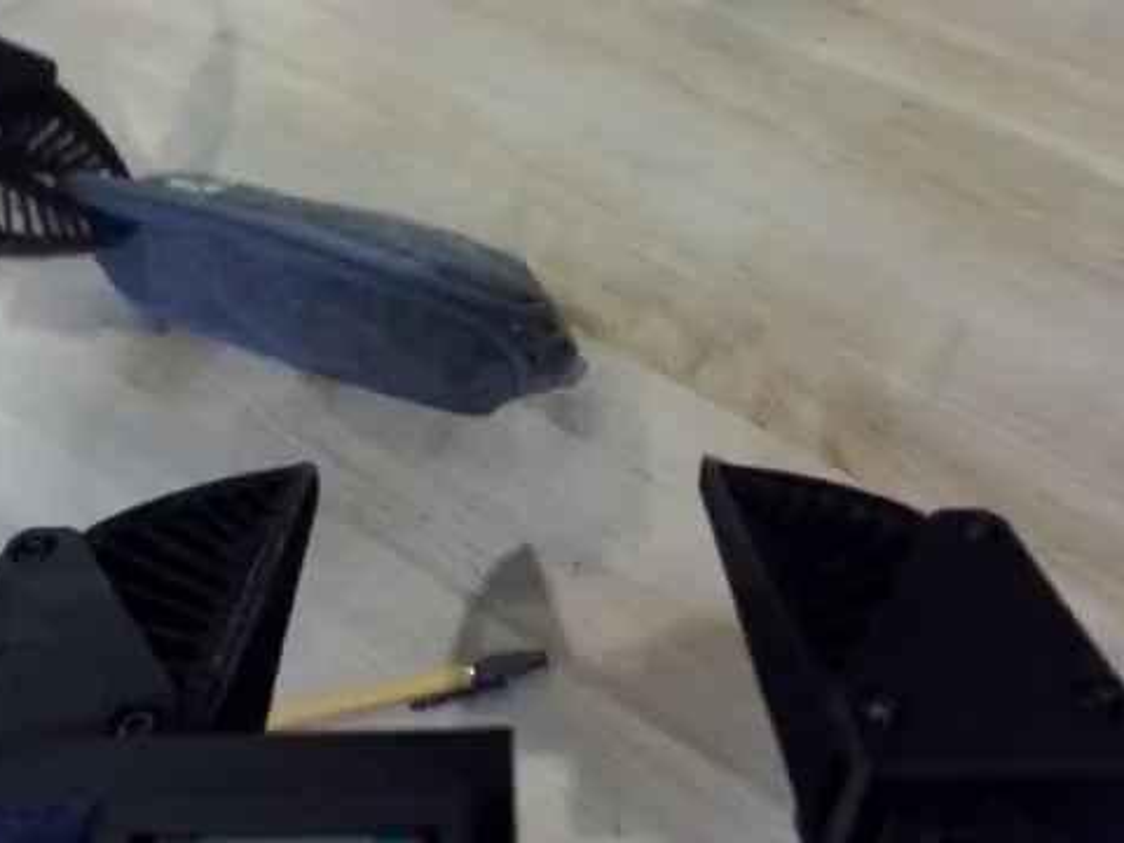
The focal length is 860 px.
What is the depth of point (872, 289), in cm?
39.5
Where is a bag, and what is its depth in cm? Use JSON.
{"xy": [357, 293], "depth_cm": 34.6}
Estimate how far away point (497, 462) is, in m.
0.40
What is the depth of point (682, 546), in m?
0.38
